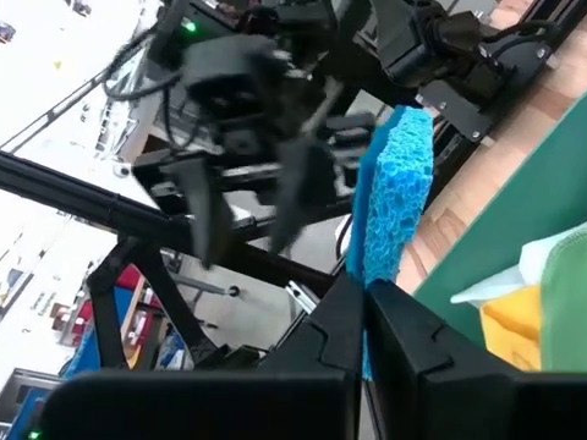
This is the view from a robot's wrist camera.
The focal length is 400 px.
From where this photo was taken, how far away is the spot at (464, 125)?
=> ~48.9 cm
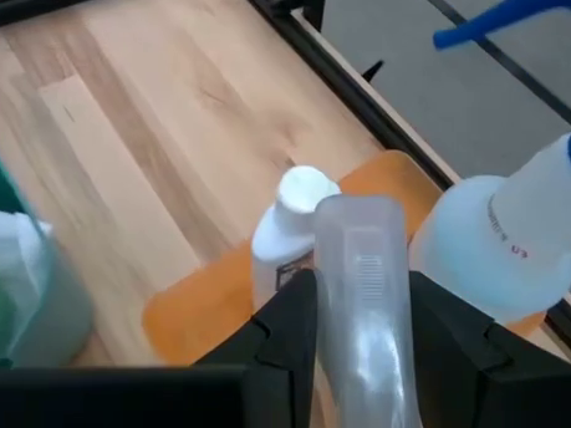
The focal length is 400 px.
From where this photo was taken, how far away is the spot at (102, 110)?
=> ~44.0 cm
